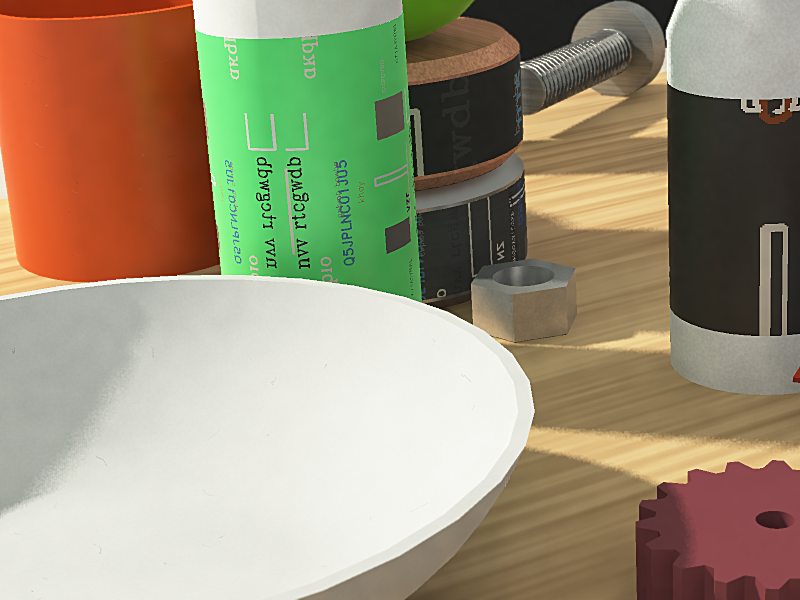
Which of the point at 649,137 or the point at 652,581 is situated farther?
the point at 649,137

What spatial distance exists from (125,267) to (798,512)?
26.0cm

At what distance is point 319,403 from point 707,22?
4.80 inches

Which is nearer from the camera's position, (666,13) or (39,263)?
(39,263)

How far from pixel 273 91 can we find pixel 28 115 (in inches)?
5.69

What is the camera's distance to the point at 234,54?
1.249ft

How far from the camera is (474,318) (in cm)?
44.7

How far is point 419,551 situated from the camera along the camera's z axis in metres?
0.261

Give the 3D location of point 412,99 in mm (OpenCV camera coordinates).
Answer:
(3, -53, 442)

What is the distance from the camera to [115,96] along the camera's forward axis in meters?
0.489

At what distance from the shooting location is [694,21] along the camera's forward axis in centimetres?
37.9

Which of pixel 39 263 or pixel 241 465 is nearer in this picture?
pixel 241 465

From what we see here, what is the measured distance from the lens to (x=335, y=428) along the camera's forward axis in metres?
0.361

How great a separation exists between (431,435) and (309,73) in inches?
3.60

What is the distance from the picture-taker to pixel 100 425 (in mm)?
376

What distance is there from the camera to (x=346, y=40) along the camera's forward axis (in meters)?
0.378

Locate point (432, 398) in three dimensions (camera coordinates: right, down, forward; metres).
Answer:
(0.007, 0.020, 0.347)
